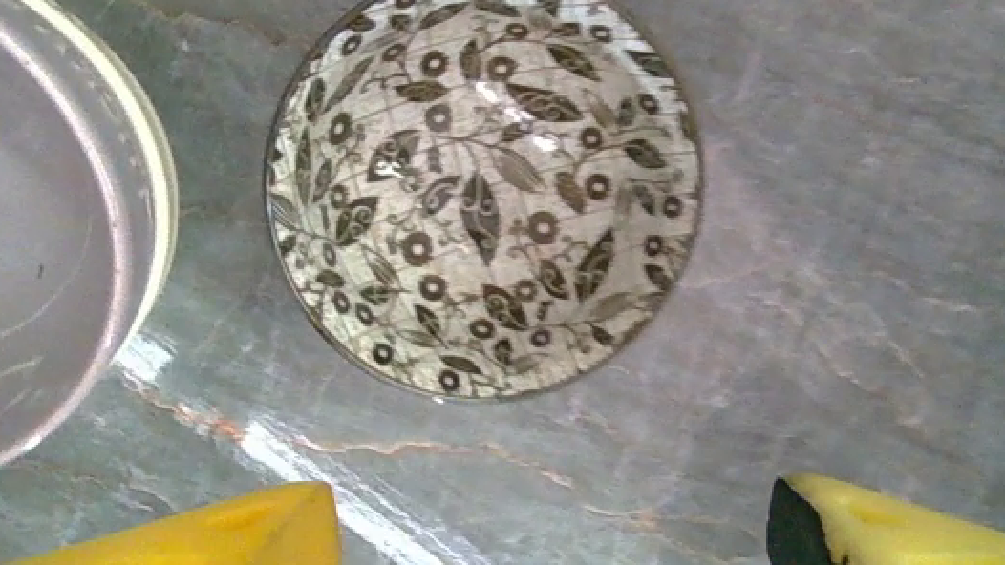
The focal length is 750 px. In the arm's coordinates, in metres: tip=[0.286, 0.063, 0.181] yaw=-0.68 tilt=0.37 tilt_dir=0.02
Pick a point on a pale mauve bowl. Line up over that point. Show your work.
Pale mauve bowl: pixel (18, 294)
Where the gripper would land: (418, 251)
Error right in the image ≈ -0.104 m
Error up in the image ≈ 0.002 m
Image right, in the arm's axes = (cos(yaw), sin(yaw)) = (cos(-0.68), sin(-0.68)) = (0.778, -0.629)
Image up, in the arm's axes = (-sin(yaw), cos(yaw)) = (0.629, 0.778)
Move = error right × image right + error up × image up = -0.104 × (0.778, -0.629) + 0.002 × (0.629, 0.778) = (-0.080, 0.067) m
New position = tip + move = (0.286, 0.063) + (-0.080, 0.067) = (0.206, 0.130) m
Distance to move = √((-0.080)² + 0.067²) = 0.104 m
Already lined up (within 0.02 m)? 0.104 ≥ 0.02, so no
